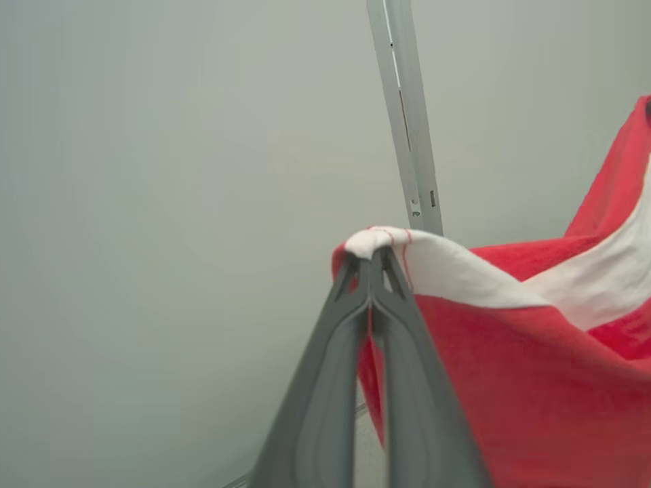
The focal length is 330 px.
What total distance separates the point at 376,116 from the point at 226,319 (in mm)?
409

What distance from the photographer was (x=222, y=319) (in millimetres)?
558

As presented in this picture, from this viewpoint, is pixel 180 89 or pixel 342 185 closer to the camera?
pixel 180 89

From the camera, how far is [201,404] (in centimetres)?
60.3

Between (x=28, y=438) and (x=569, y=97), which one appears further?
(x=569, y=97)

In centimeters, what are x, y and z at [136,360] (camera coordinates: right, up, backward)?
(-29.3, -18.2, -53.9)

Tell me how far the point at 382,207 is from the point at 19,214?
50.3 cm

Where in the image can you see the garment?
(564, 353)

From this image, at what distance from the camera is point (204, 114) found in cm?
44.7

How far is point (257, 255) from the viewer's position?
1.771 ft

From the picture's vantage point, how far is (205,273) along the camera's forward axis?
0.524 meters

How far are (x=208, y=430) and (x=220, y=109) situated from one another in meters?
0.554

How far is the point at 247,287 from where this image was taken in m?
0.553

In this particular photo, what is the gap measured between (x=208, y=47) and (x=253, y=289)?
354 mm

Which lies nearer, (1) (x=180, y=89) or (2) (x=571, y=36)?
(1) (x=180, y=89)

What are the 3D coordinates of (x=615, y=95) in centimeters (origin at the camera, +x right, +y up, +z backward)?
(64.0, 33.0, -65.3)

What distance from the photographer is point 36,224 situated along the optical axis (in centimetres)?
43.5

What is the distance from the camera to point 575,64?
59.4 centimetres
